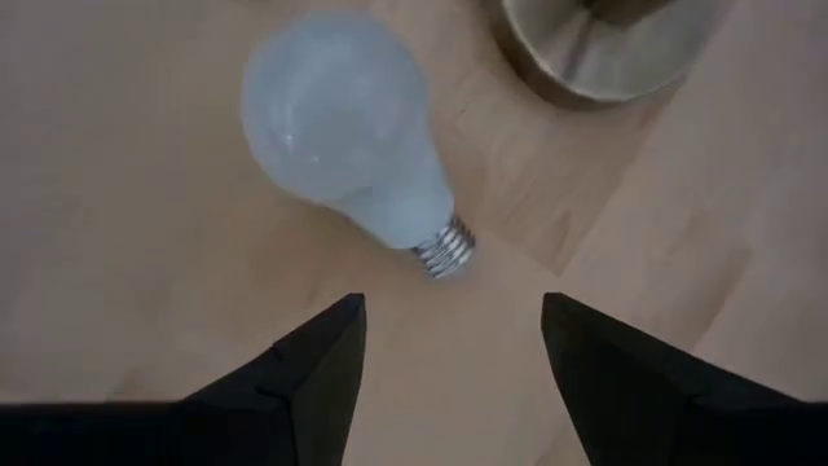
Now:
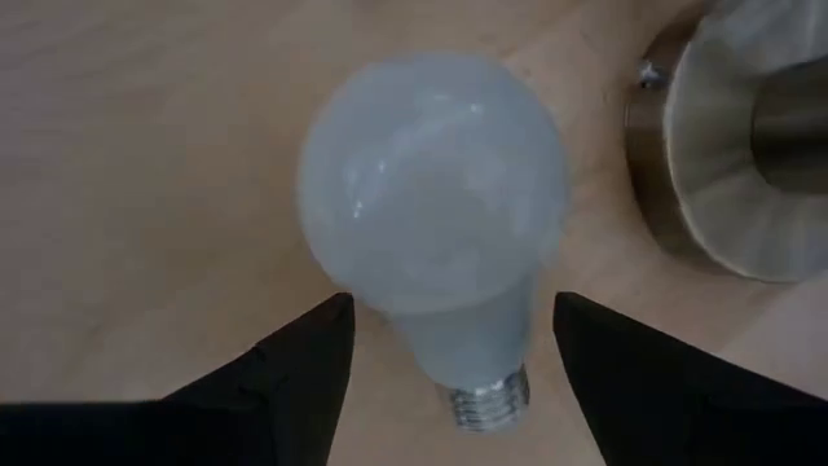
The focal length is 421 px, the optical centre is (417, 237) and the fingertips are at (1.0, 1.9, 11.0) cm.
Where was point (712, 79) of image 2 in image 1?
out of view
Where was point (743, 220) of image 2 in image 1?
[608, 59]
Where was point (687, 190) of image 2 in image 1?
[543, 54]
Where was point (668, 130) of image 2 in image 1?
[511, 13]
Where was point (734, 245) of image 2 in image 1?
[606, 81]
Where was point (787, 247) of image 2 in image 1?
[645, 64]
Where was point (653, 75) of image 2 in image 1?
out of view
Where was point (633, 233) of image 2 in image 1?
[525, 103]
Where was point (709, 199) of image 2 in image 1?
[563, 53]
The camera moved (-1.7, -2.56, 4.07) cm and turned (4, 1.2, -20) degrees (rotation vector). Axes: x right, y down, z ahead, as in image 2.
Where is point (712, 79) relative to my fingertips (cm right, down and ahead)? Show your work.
In image 1: out of view, so can't triangulate
Estimated depth ≈ 12.3 cm
Right of the camera ≈ 8.8 cm
Down from the camera ≈ -4.7 cm
From the fingertips = (right, down, depth) − fingertips = (8.8, -4.7, 12.3) − (1.0, 1.9, 11.0) = (7.8, -6.6, 1.3) cm
Between the fingers? no
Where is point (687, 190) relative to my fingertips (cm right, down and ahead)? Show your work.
In image 1: (543, 54)
Lens distortion: small
Without the rotation = (543, 54) rotated by (-4, -1.2, 20) degrees = (579, 139)
Shift in x = 579 − 687 = -108 px
Pixels from centre = 579 − 417 = 162 px
Depth = (focal length × move right − pixels from centre × move ahead) ÷ shift = (421 × (-1.7) − 162 × 4.07) ÷ (-108) = (-715.7 − 659.34) ÷ (-108) = -1375.04 ÷ (-108) = 12.7 cm
Right of the camera = (x − centre x) × depth ÷ focal length = (687 − 417) × 12.7 ÷ 421 = 8.1 cm
Down from the camera = (y − centre y) × depth ÷ focal length = (190 − 237) × 12.7 ÷ 421 = -1.4 cm
From the fingertips = (right, down, depth) − fingertips = (8.1, -1.4, 12.7) − (1.0, 1.9, 11.0) = (7.1, -3.3, 1.7) cm
Between the fingers? no
